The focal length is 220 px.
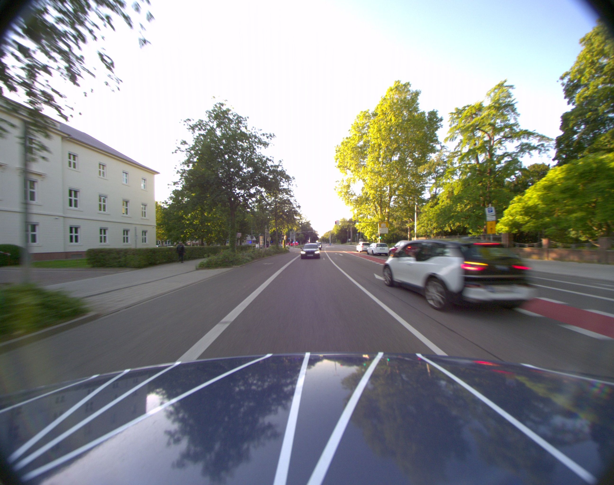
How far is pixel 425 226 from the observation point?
33.6 meters

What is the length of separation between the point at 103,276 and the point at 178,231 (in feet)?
51.1

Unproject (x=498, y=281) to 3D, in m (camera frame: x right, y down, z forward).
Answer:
(3.01, 0.57, 3.41)

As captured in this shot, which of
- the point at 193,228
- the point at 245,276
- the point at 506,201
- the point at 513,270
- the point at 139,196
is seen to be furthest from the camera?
the point at 139,196

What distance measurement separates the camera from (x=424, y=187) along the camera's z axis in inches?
1365

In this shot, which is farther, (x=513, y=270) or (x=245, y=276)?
(x=245, y=276)

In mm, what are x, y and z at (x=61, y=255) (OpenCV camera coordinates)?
(-25279, 1120, 22086)

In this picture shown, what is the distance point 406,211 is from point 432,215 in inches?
760

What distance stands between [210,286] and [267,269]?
5.38 meters

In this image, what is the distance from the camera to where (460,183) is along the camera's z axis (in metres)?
24.5

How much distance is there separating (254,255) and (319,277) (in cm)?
1421

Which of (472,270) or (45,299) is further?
(45,299)

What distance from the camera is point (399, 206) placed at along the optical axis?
40.7m

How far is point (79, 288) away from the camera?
8989 millimetres

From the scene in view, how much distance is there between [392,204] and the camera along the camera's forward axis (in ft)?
142

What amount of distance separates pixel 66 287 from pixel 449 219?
102 ft

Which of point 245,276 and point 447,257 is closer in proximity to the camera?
point 447,257

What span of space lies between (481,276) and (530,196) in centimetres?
1716

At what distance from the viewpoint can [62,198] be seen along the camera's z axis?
22.3 m

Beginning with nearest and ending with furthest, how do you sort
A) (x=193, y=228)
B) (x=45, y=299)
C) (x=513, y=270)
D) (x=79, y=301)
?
(x=513, y=270), (x=45, y=299), (x=79, y=301), (x=193, y=228)

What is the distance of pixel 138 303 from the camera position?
6522 mm

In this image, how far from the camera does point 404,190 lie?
3833cm

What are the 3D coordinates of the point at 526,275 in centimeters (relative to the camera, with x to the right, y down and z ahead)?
(349, 49, 345)
